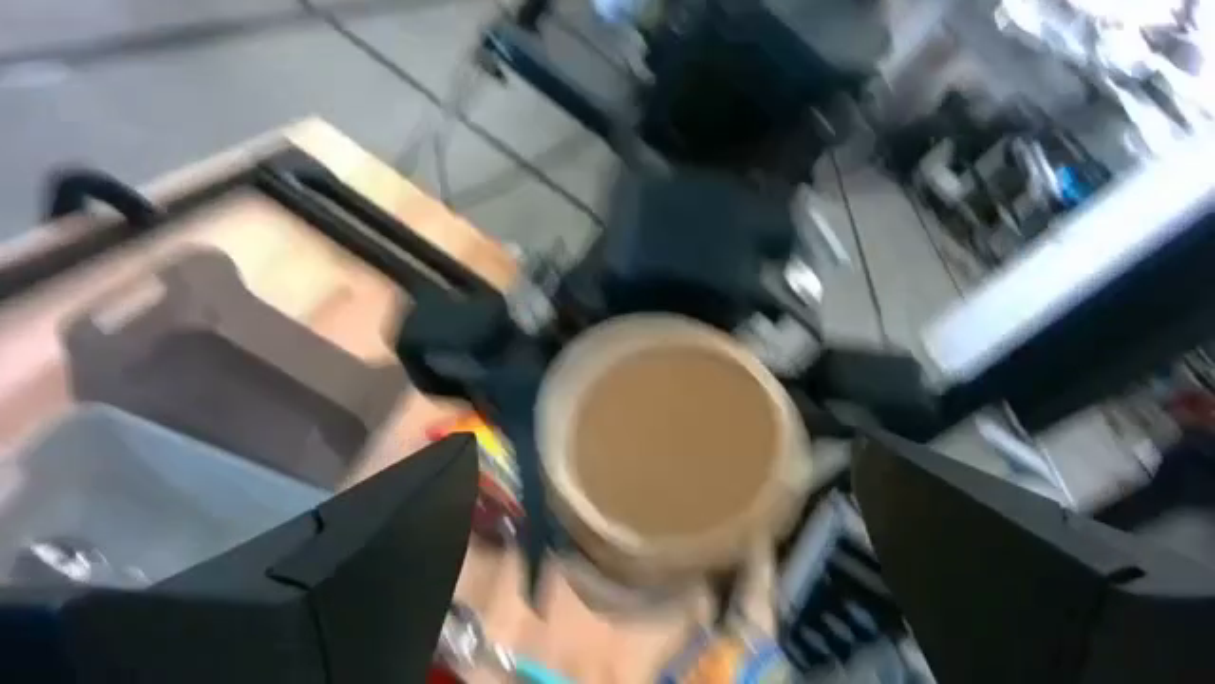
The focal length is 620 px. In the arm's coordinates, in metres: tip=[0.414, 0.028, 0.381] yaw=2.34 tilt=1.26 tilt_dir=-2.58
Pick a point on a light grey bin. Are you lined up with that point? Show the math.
Light grey bin: at (120, 485)
Where the gripper would land if it went straight down: below the picture
Gap right in the picture ≈ -0.148 m
Gap up in the picture ≈ 0.168 m
Picture right, in the arm's axes = (cos(yaw), sin(yaw)) = (cos(2.34), sin(2.34)) = (-0.696, 0.718)
Picture up, in the arm's axes = (-sin(yaw), cos(yaw)) = (-0.718, -0.696)
Move = gap right · picture right + gap up · picture up = -0.148 · (-0.696, 0.718) + 0.168 · (-0.718, -0.696) = (-0.018, -0.223) m
Goal = tip + move = (0.414, 0.028) + (-0.018, -0.223) = (0.396, -0.195) m
Length of the move = √((-0.018)² + (-0.223)²) = 0.224 m
Lined up (within 0.02 m)? 0.224 ≥ 0.02, so no
